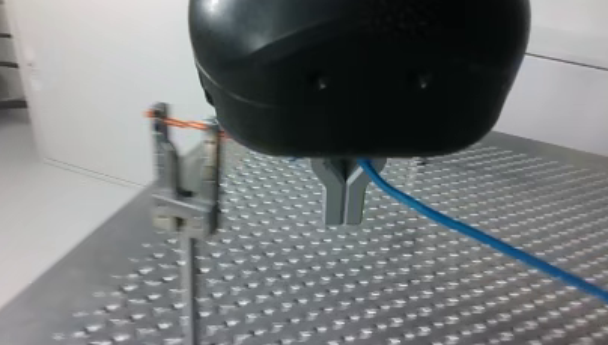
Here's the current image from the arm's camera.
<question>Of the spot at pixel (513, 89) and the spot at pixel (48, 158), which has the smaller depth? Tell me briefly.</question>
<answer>Closer: the spot at pixel (513, 89)</answer>
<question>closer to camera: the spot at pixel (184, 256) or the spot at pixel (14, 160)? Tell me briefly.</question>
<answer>Going with the spot at pixel (184, 256).</answer>
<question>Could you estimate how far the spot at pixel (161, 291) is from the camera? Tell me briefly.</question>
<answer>Depth: 33.5cm.</answer>
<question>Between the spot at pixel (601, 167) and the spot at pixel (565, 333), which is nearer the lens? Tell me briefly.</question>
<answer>The spot at pixel (565, 333) is the nearer one.</answer>
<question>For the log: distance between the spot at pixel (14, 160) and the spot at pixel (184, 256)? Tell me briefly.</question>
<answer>Around 174.0cm, point to point.</answer>
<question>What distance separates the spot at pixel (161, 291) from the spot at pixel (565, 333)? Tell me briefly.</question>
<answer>approx 30.8cm</answer>
